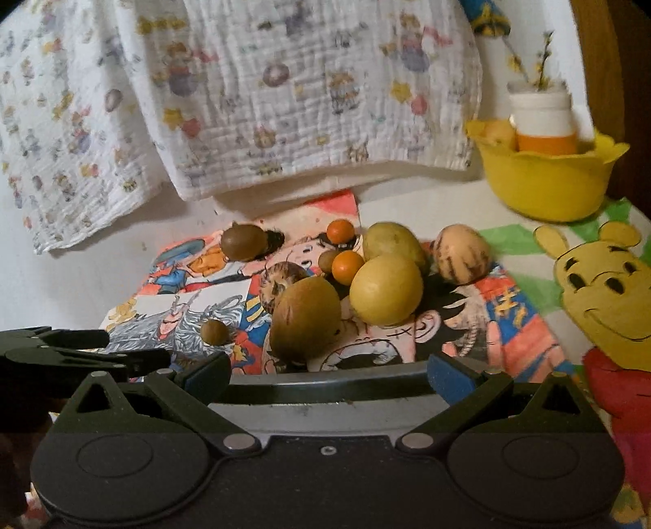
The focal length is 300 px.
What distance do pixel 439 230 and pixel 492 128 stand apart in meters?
0.16

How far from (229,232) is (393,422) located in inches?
12.49

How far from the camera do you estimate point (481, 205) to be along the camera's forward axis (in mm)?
366

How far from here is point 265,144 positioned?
384 mm

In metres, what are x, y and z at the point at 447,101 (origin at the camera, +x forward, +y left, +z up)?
(0.331, -0.156, 0.238)

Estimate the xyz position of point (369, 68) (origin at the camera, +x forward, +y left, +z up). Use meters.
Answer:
(0.318, -0.051, 0.271)

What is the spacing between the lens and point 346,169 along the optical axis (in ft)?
1.37

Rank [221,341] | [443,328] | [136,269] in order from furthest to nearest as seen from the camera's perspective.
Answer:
[136,269] → [221,341] → [443,328]

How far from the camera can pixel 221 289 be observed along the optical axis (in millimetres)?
365

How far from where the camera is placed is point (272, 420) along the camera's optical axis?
20.4 cm

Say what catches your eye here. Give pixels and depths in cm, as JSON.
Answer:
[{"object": "small brown nut-like fruit", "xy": [214, 331], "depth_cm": 27.9}, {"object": "metal tray", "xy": [325, 390], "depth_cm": 20.6}, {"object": "brown-green fruit", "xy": [305, 323], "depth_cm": 22.9}, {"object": "yellow bowl", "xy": [545, 183], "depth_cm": 24.9}]

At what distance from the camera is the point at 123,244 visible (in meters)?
0.51

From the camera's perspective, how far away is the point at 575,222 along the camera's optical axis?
277 millimetres

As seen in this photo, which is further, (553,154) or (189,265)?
(189,265)

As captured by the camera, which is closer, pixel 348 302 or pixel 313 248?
pixel 348 302

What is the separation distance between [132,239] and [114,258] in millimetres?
82

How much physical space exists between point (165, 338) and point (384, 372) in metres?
0.25

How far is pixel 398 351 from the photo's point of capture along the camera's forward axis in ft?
0.75
